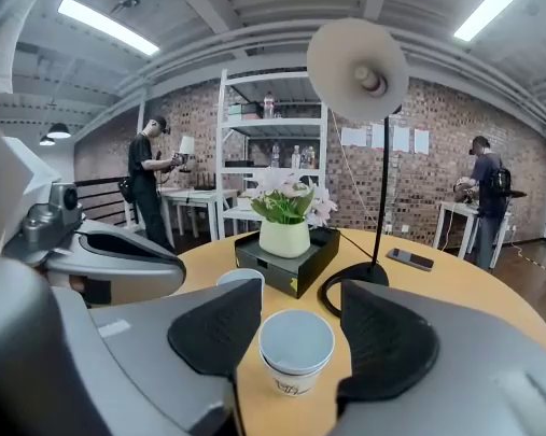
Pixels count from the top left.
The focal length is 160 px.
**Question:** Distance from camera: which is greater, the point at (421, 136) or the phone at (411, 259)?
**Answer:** The point at (421, 136).

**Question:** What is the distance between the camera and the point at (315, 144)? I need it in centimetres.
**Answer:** 168.7 cm.

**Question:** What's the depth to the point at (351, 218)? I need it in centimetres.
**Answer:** 179.7 cm.

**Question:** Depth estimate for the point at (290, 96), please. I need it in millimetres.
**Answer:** 1474 mm.

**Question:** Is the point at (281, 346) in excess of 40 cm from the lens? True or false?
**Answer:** False.

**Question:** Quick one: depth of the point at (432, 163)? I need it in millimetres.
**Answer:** 1311 mm.

